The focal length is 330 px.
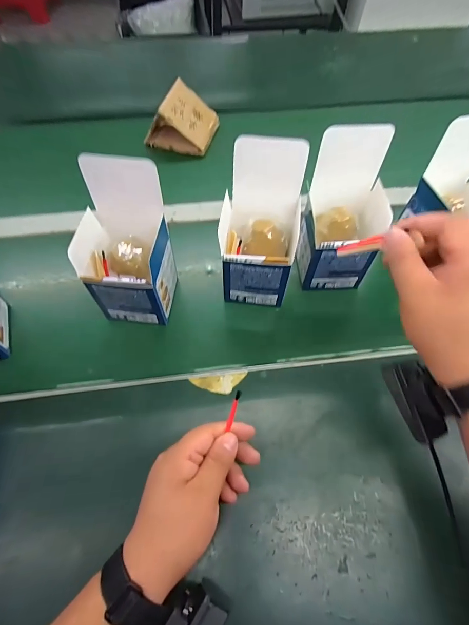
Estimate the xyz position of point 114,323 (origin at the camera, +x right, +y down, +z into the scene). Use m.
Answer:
(-0.172, 0.015, 0.472)

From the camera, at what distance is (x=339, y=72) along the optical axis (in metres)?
0.763

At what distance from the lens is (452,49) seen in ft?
2.743

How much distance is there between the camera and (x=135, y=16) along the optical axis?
2040 millimetres

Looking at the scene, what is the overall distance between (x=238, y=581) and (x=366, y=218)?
17.02 inches

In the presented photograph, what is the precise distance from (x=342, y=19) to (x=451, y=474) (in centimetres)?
220.0

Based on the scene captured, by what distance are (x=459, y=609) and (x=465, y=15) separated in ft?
8.418

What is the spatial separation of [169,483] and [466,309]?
261 millimetres

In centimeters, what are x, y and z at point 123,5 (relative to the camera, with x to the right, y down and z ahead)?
(-67.4, -186.4, 200.6)

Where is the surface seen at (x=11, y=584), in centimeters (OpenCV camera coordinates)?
(-24.1, 29.4, 35.7)

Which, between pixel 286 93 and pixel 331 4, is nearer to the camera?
pixel 286 93

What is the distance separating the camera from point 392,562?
31.5 centimetres

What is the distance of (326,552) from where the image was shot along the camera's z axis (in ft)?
1.045

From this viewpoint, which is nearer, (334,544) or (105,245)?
(334,544)

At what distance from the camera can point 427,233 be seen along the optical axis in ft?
0.850

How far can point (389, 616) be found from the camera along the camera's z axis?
292mm

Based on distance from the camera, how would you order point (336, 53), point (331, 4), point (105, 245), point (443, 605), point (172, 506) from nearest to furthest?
point (172, 506) < point (443, 605) < point (105, 245) < point (336, 53) < point (331, 4)

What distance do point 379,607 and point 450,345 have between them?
0.249 m

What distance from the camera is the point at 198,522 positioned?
26.5 centimetres

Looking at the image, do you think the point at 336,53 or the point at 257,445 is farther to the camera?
the point at 336,53

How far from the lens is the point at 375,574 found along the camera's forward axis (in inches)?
12.19

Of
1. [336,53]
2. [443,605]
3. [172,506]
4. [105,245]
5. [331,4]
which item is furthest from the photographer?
[331,4]

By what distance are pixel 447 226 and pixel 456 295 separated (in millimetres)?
53
